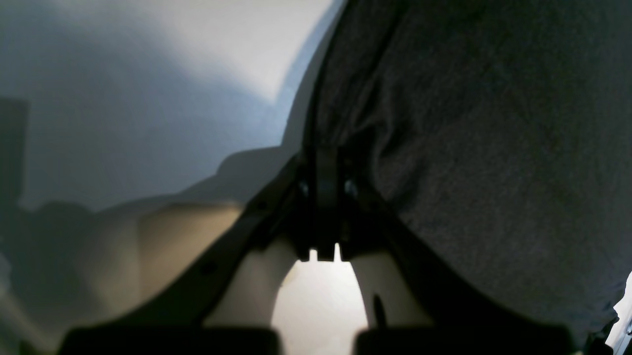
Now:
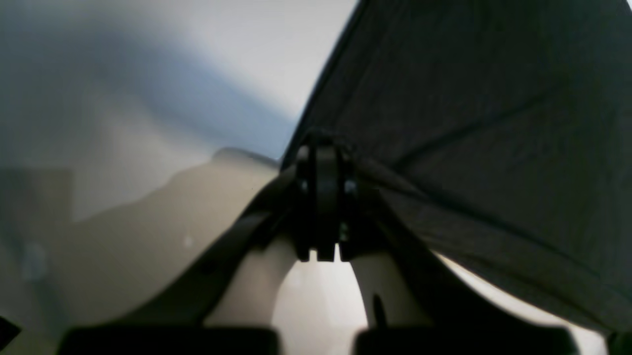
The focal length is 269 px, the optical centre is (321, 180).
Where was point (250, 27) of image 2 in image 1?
out of view
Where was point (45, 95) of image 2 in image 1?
out of view
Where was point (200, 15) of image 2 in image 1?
out of view
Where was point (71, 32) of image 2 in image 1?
out of view
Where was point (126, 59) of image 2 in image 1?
out of view
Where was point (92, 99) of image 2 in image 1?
out of view
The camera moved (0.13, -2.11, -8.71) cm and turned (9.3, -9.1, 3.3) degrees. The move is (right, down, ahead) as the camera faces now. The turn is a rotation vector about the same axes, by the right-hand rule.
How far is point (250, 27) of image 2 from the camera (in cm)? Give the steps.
Match in image 1: out of view, so can't triangulate
Depth by eye ~ 16.7 cm
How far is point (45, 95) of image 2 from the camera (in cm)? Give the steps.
Match in image 1: out of view, so can't triangulate
Depth by eye ~ 14.5 cm
